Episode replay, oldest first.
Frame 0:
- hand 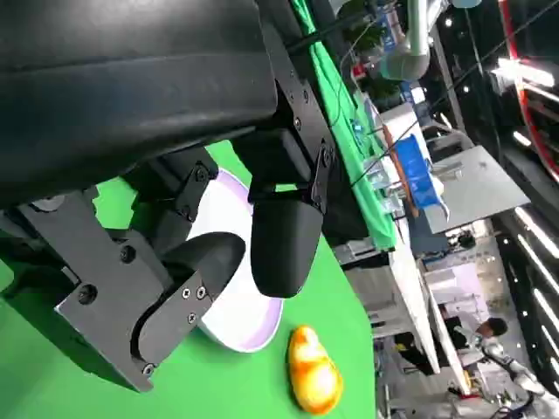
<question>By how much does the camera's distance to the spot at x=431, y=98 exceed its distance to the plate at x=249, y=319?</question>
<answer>4.84 m</answer>
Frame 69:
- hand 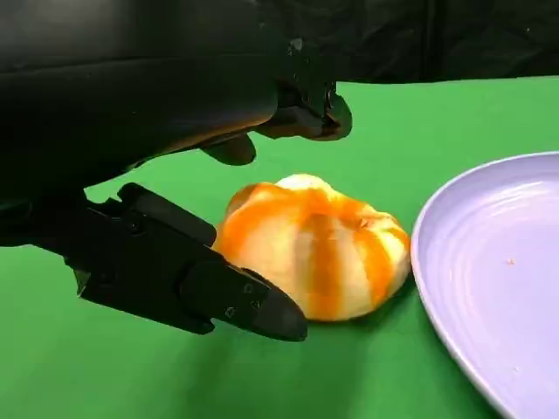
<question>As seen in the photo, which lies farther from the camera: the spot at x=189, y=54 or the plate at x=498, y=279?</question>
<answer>the plate at x=498, y=279</answer>
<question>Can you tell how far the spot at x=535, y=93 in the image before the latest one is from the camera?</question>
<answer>4.91 m</answer>
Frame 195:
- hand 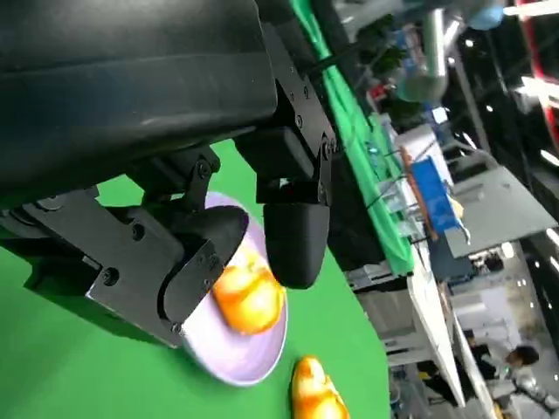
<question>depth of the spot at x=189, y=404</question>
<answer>0.27 m</answer>
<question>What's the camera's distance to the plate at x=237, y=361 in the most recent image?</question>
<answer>0.34 m</answer>
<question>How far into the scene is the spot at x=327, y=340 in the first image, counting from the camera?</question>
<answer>0.54 m</answer>
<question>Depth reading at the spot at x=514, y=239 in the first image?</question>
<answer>4.18 m</answer>
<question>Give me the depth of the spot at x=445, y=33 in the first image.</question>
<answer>4.82 m</answer>
